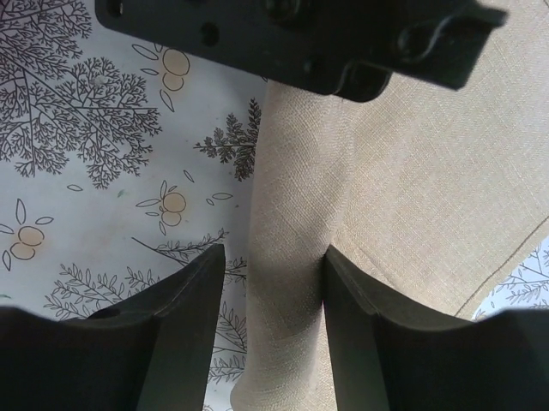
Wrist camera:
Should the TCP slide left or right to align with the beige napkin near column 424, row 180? right
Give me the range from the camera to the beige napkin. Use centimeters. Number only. 19
